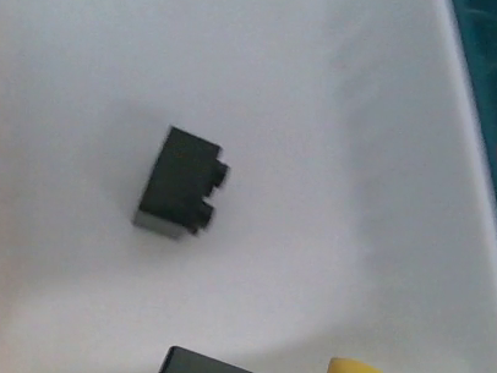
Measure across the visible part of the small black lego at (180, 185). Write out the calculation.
Actual size ≈ 2.0 cm
Opposite edges: (150, 174), (207, 196)
Size in pixels = √((207 − 150)² + (196 − 174)²) = 61 px
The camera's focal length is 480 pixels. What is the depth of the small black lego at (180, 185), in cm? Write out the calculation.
Distance = focal length × actual size / size in pixels = 480 × 2.0 / 61 = 15.7 cm
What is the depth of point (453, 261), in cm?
16.3
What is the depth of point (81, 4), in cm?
19.3
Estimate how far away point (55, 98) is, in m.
0.183
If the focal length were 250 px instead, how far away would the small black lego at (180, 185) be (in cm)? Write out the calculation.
Distance = focal length × actual size / size in pixels = 250 × 2.0 / 61 = 8.2 cm
